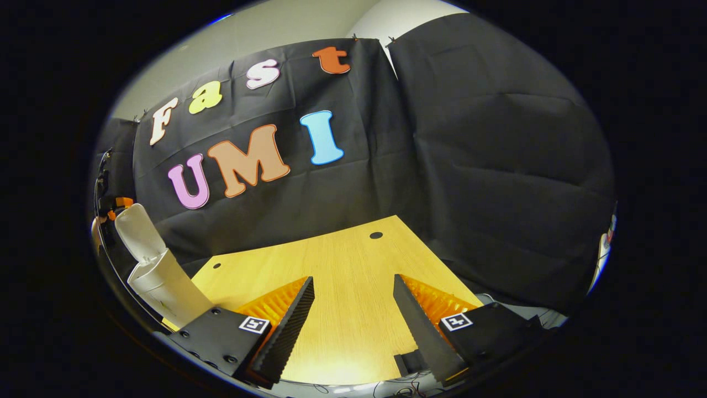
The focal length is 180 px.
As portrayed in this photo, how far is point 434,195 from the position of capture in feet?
3.036

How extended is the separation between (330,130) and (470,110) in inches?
26.06

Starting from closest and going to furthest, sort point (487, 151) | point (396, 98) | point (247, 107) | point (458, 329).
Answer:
1. point (458, 329)
2. point (487, 151)
3. point (247, 107)
4. point (396, 98)

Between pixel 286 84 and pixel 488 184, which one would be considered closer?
pixel 488 184

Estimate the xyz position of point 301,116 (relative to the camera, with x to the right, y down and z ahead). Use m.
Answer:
(-0.223, -0.558, 0.752)

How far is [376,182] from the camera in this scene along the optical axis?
0.920 metres

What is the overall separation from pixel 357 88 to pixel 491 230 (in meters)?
1.033

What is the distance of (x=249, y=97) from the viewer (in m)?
0.651

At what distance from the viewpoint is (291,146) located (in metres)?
0.791

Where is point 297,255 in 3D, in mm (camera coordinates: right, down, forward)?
(-203, 183, 725)

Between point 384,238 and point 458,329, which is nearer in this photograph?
point 458,329

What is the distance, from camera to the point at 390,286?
44.2cm

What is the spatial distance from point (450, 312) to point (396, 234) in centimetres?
65.4

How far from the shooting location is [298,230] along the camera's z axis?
0.918 meters

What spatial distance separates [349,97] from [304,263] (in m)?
0.933

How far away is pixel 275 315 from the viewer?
0.296ft

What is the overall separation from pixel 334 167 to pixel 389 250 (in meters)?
0.513

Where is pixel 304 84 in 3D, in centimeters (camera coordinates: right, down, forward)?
(-22.0, -77.7, 69.3)

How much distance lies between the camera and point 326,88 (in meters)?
0.724

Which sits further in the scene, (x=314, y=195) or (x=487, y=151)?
(x=314, y=195)

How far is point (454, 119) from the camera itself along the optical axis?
22.90 inches

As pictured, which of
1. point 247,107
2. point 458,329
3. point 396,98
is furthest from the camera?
point 396,98

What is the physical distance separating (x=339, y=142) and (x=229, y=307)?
0.925m
